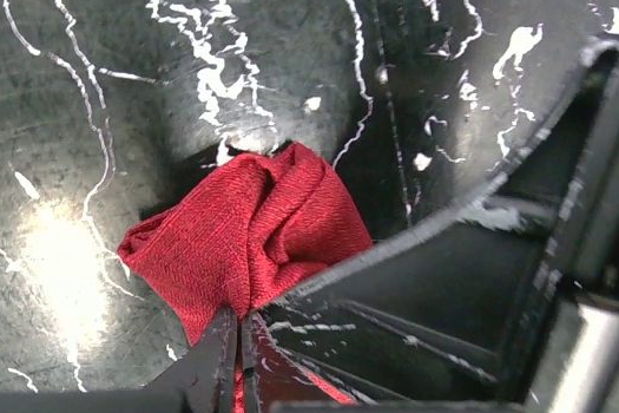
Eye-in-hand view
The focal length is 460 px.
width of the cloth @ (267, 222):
45 millimeters
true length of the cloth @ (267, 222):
72 millimeters
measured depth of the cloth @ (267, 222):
150 millimeters
